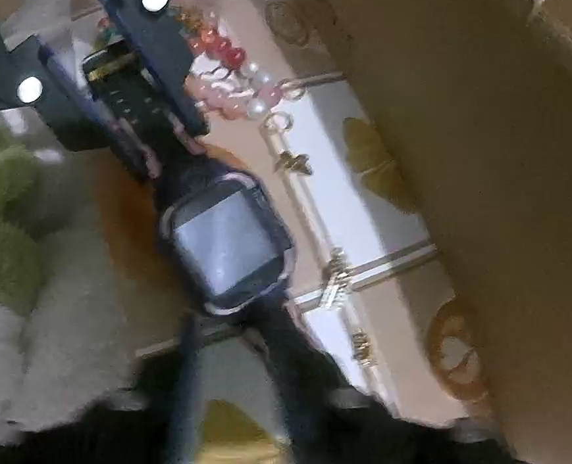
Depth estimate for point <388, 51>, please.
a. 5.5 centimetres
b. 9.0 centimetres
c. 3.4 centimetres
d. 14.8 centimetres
d
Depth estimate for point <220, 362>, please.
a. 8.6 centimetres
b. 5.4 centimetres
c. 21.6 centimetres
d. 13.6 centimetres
d
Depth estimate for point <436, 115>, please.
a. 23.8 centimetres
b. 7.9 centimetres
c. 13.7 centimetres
c
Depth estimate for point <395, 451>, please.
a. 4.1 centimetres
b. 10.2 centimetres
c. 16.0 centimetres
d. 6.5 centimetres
d
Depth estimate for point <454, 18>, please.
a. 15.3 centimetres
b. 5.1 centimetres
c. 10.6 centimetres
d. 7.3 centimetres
c
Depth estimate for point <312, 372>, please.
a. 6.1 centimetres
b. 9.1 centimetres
b
